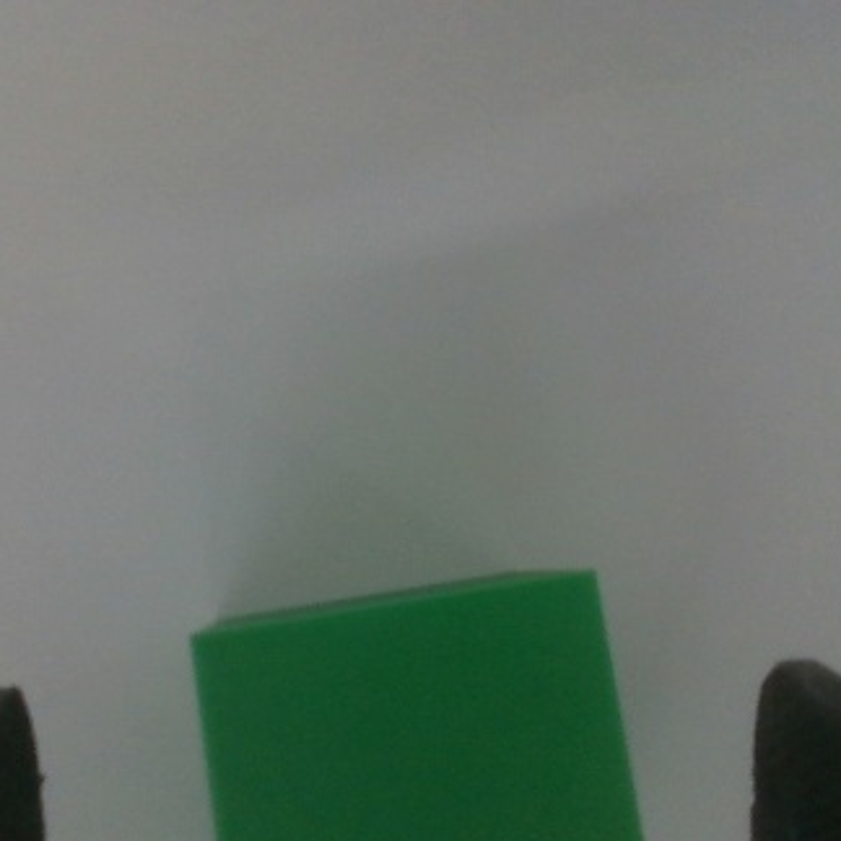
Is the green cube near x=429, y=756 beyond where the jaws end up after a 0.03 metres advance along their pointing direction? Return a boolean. false
